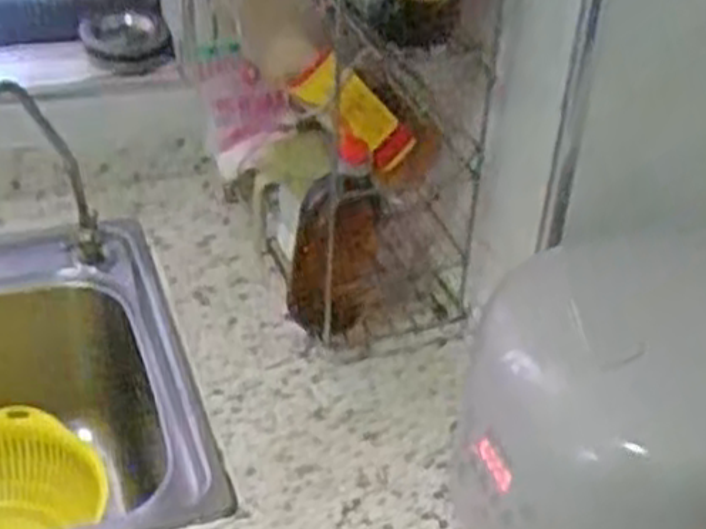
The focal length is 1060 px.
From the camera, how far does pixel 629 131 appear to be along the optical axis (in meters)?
0.783

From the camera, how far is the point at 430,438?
84.3 cm

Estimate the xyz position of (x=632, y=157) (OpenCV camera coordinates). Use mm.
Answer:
(213, -82, 800)

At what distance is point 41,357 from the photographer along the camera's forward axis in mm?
1009

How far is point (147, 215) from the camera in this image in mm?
1139

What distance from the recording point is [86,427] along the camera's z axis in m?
1.036

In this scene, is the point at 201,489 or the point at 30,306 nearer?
the point at 201,489

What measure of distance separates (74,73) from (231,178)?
0.210 meters

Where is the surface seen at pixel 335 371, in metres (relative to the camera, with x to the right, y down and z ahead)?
(-0.015, 0.092, 0.909)

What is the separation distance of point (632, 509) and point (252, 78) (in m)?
0.602

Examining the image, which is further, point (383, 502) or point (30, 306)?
point (30, 306)

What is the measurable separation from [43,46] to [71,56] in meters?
0.032

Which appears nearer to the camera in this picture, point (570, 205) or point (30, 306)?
point (570, 205)

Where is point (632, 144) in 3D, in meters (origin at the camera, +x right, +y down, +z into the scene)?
(0.211, -0.091, 0.792)

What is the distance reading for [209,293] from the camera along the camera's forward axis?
39.20 inches

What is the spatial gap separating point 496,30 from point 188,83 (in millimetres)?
440

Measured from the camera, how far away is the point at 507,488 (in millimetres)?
659

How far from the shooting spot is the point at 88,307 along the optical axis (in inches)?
39.67

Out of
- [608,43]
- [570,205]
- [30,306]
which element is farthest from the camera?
[30,306]

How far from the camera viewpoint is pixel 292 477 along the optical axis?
81.2 cm

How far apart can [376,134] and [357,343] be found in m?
0.196

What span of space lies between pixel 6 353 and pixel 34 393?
1.84 inches

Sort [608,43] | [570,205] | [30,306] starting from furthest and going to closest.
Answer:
[30,306]
[570,205]
[608,43]
